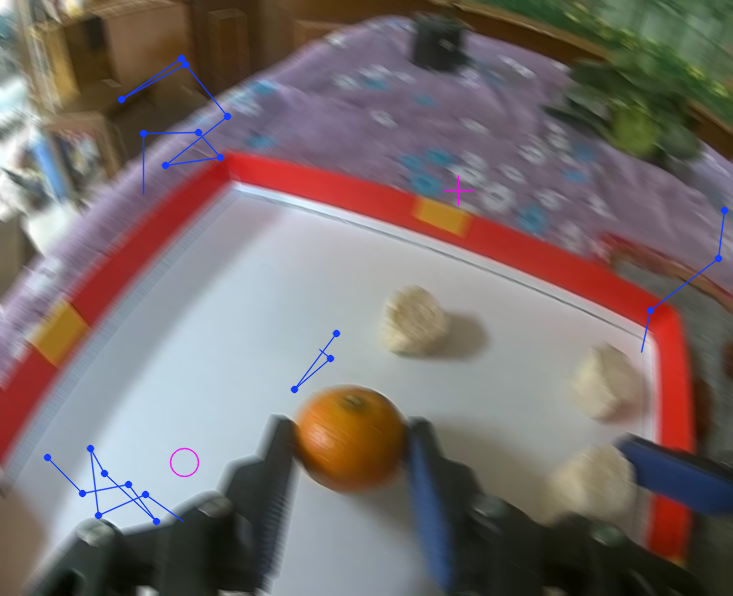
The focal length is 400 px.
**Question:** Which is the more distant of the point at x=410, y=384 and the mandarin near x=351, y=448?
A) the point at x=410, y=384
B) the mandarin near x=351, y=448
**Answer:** A

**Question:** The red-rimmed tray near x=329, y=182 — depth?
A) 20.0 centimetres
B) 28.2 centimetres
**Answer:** A

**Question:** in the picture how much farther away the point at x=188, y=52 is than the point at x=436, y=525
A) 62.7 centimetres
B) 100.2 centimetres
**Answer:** B

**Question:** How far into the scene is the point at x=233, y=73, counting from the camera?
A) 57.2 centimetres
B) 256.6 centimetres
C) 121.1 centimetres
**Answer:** C

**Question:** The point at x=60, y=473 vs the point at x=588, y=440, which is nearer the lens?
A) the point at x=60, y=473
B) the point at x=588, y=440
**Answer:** A

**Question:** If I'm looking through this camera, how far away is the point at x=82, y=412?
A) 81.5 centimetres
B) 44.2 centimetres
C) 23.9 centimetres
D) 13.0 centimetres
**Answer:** D

